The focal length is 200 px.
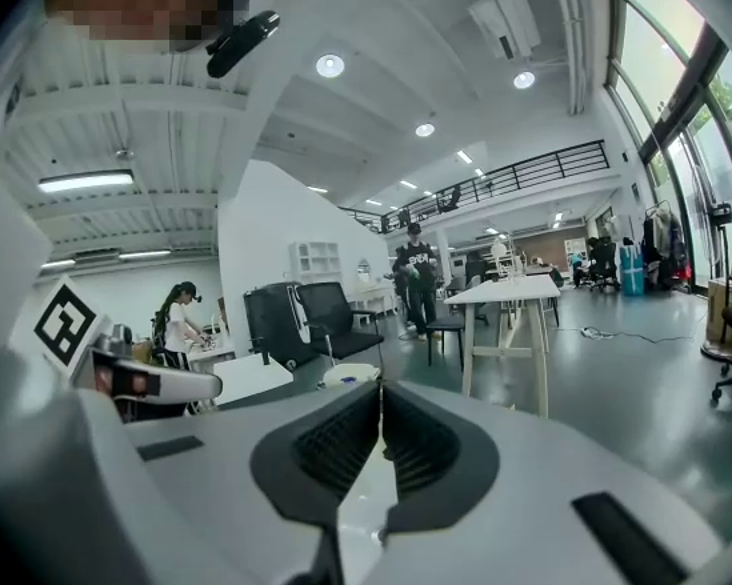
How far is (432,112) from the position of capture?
14.348ft

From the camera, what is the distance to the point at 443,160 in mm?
5561

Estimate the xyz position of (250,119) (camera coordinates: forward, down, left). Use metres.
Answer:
(1.210, -1.382, 0.979)

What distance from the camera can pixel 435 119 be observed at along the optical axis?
179.15 inches

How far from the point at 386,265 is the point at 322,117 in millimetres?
4709

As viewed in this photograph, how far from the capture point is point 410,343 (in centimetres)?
264.0

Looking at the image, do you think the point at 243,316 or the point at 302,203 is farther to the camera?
the point at 302,203

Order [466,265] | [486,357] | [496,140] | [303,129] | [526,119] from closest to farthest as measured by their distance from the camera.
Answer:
[486,357] → [466,265] → [526,119] → [496,140] → [303,129]

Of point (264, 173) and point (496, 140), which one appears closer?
point (264, 173)

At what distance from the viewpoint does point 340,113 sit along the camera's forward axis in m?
4.531

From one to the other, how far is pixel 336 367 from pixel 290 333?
1.368 metres

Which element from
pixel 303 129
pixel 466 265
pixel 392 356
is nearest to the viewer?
pixel 392 356

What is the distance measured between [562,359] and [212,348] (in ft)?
10.606

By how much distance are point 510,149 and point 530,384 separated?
6.077 m

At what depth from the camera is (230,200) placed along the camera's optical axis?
2.533 metres

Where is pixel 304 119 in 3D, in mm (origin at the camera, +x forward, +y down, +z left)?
(4454, -4772, 1818)

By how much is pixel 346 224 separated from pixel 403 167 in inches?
145.44

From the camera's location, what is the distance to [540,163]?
3.381 meters

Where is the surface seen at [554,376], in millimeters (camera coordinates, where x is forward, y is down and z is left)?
(1077, 652, -1386)

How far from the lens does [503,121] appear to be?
359.8 cm

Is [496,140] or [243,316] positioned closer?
[243,316]

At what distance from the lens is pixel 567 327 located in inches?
69.64

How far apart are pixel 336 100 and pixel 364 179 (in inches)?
133.19
